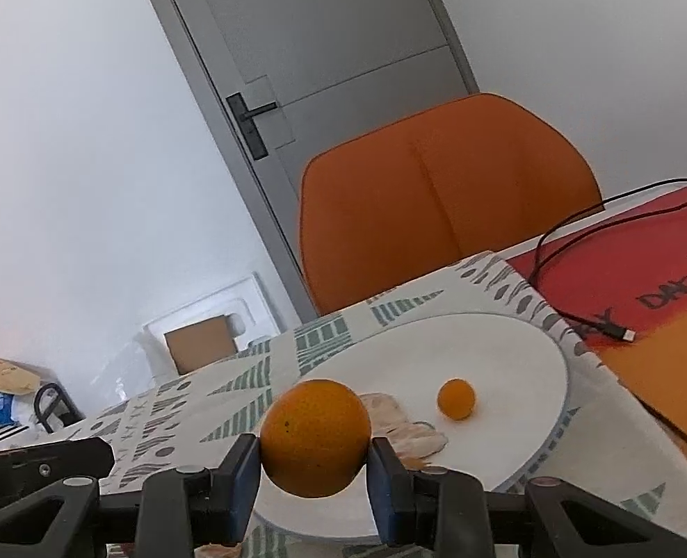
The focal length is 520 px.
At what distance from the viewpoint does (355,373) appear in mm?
378

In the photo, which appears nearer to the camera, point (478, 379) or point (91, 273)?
point (478, 379)

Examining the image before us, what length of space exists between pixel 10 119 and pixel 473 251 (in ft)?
5.529

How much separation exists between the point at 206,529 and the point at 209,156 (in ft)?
5.587

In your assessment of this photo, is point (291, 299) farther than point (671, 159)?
Yes

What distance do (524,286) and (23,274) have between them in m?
1.873

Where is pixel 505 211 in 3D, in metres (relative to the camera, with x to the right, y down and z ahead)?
(0.256, -0.109, 0.794)

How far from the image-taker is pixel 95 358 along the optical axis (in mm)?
1817

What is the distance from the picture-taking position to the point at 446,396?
31.3cm

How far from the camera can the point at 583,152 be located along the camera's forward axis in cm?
118.0

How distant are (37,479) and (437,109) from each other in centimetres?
82.4

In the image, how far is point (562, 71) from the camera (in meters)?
1.095

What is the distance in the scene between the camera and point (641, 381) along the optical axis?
0.284 meters

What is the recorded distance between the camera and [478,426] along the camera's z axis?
29.7 cm

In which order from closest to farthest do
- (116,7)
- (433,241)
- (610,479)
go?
(610,479) → (433,241) → (116,7)

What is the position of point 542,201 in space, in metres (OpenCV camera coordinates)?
(0.308, -0.124, 0.759)

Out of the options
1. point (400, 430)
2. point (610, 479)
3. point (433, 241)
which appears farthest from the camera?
point (433, 241)

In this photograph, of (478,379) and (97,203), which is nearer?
(478,379)

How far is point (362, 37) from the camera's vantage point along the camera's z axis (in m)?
1.606

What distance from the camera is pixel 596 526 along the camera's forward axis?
0.238 ft

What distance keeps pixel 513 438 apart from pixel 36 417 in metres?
1.873

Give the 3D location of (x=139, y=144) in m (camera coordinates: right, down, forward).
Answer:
(-0.686, -0.471, 1.636)

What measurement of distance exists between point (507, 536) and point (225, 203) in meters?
1.717
